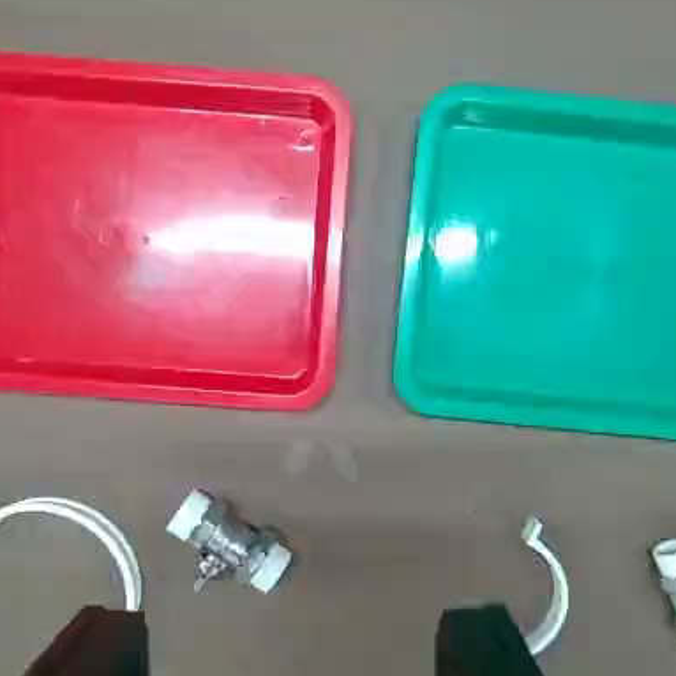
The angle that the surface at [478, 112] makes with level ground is 58 deg.
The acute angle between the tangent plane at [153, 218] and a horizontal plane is 0 deg.
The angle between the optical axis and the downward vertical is 1 deg.
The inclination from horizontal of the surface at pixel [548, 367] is 0 deg.
